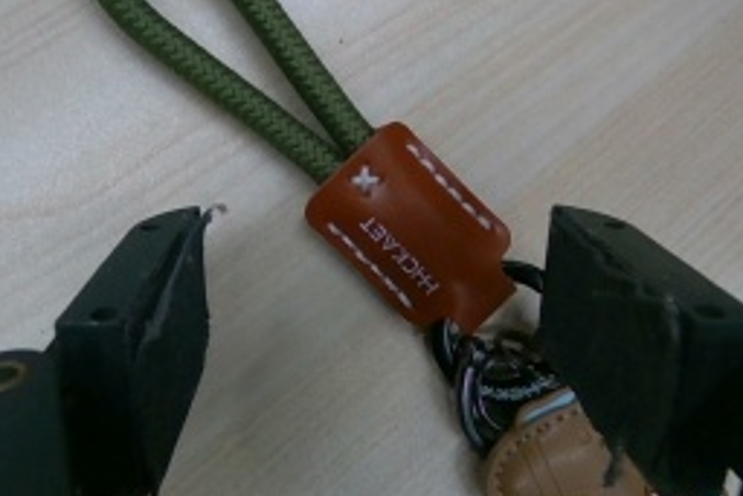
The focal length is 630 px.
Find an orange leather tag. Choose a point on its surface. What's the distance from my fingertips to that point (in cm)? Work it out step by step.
Where the fingertips would meet: at (378, 248), depth ≈ 11.4 cm
Orange leather tag: at (396, 213), depth ≈ 11.2 cm
Ahead = object depth − fingertip depth = 11.2 − 11.4 = -0.2 cm
Right of the fingertips ≈ 0.3 cm
Down from the fingertips ≈ -0.6 cm
Distance = √(ahead² + right² + down²) = √((-0.2)² + 0.3² + (-0.6)²) = 0.7 cm
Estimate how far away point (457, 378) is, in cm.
11.9
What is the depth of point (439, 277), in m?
0.114
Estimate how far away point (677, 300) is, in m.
0.070
